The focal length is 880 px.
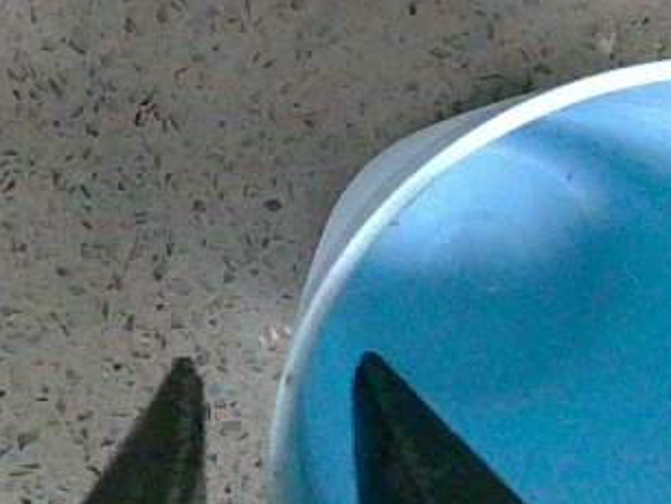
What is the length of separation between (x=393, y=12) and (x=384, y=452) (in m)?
0.10

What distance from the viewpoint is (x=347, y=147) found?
16.2 cm

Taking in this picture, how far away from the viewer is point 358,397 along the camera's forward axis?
99mm

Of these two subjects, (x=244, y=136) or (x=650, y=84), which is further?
(x=244, y=136)

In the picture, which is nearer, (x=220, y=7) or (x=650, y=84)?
(x=650, y=84)

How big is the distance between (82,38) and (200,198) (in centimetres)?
3.6

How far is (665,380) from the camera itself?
14.4cm

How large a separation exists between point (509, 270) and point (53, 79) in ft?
0.29

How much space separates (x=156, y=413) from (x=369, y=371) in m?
0.02

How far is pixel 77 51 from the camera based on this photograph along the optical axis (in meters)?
0.15

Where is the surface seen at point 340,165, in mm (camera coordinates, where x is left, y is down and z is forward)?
(-1, -16, 162)

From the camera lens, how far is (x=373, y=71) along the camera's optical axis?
16.3 cm

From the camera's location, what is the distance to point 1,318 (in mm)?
148

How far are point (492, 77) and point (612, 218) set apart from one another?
0.117 ft

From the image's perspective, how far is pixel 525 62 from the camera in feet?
0.56

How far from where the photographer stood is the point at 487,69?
0.554 ft

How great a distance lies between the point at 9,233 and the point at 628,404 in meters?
0.11

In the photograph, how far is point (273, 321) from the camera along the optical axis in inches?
6.27

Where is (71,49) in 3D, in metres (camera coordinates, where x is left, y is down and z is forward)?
(0.047, -0.036, 0.150)

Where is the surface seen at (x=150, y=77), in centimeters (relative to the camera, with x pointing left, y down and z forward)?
(3.3, -3.2, 15.4)
